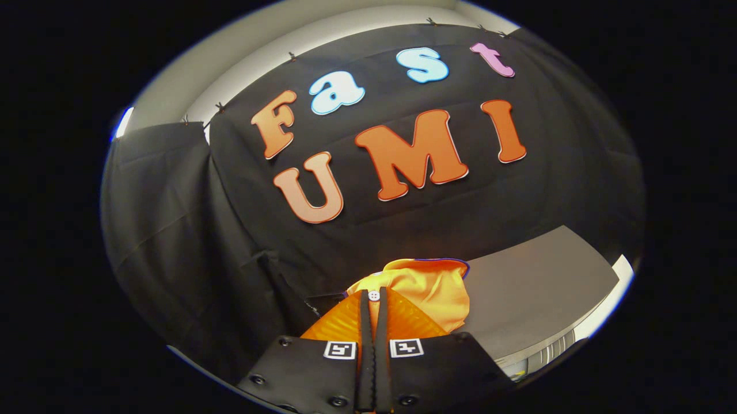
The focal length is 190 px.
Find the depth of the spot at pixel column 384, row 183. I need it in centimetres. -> Its depth is about 70.4 cm.
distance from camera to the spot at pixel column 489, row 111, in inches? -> The depth is 21.2 in.
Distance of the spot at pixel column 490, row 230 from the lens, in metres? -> The spot at pixel column 490, row 230 sits about 0.717 m away.
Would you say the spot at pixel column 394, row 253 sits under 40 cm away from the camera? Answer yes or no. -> no
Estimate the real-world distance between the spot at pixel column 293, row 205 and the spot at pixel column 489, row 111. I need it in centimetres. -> Close to 99.0 cm.
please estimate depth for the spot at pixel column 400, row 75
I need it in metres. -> The depth is 0.549 m.
